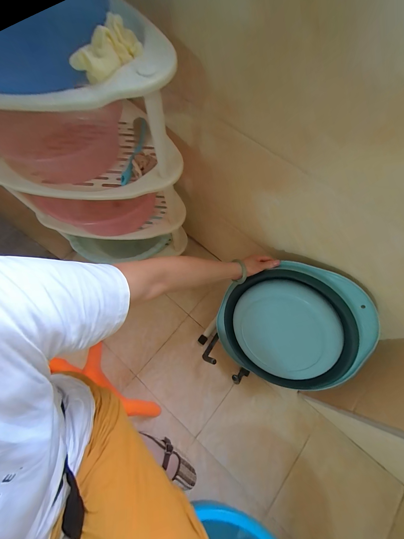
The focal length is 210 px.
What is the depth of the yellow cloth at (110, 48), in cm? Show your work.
Edges: (121, 17), (73, 69)
Actual size parallel to the image plane ≈ 9.8 cm
Size in pixels = √((121 - 73)² + (69 - 17)²) = 71 px
Distance = focal length × actual size / size in pixels = 210 × 9.8 / 71 = 29.0 cm
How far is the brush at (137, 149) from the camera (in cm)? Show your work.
Edges: (142, 117), (127, 184)
Actual size parallel to the image plane ≈ 17.0 cm
Size in pixels = √((142 - 127)² + (184 - 117)²) = 69 px
Distance = focal length × actual size / size in pixels = 210 × 17.0 / 69 = 51.7 cm
